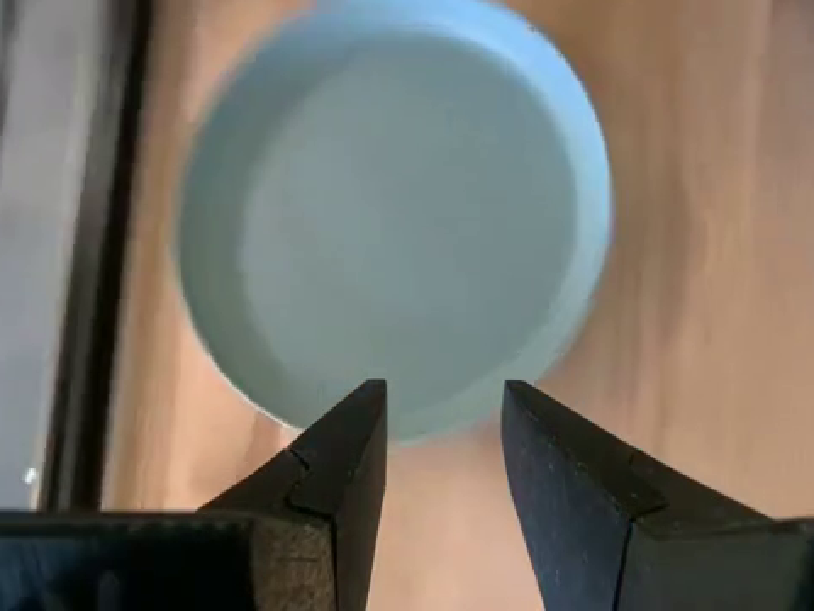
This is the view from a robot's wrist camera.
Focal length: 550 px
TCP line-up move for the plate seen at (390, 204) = left 0.016 metres, up 0.017 metres
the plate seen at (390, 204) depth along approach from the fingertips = 0.144 metres
